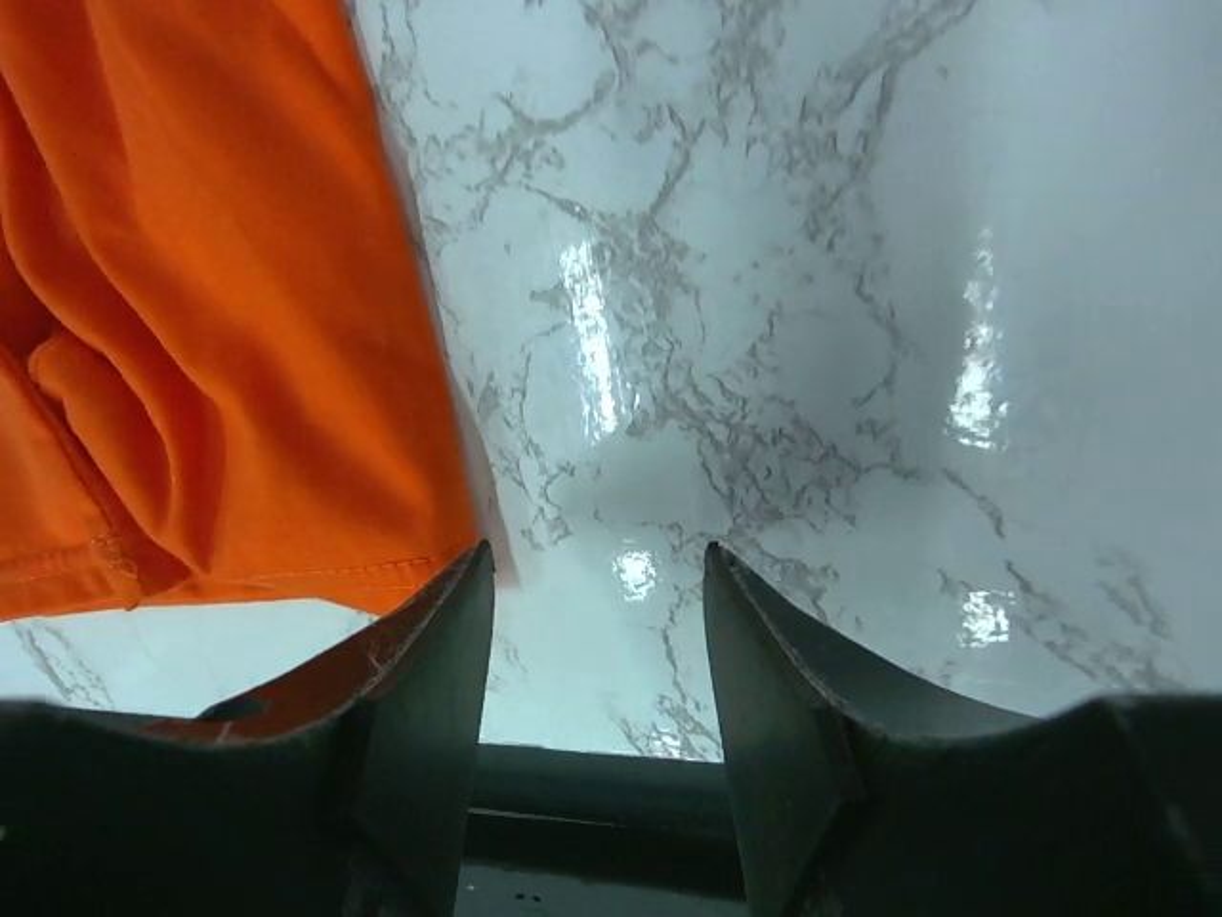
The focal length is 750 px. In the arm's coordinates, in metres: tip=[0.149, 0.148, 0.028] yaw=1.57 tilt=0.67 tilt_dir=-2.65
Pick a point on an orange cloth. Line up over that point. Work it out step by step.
Orange cloth: at (226, 421)
Going straight down, the gripper lands at: (627, 531)
Gap right in the picture ~ -0.087 m
Gap up in the picture ~ 0.024 m
Picture right, in the arm's axes = (cos(yaw), sin(yaw)) = (cos(1.57), sin(1.57)) = (0.001, 1.000)
Picture up, in the arm's axes = (-sin(yaw), cos(yaw)) = (-1.000, 0.001)
Move = gap right * picture right + gap up * picture up = -0.087 * (0.001, 1.000) + 0.024 * (-1.000, 0.001) = (-0.024, -0.087) m
New position = tip + move = (0.149, 0.148) + (-0.024, -0.087) = (0.125, 0.061) m
Length of the move = sqrt((-0.024)**2 + (-0.087)**2) = 0.090 m
Lined up to begin with (within 0.02 m)? 0.090 >= 0.02, so no
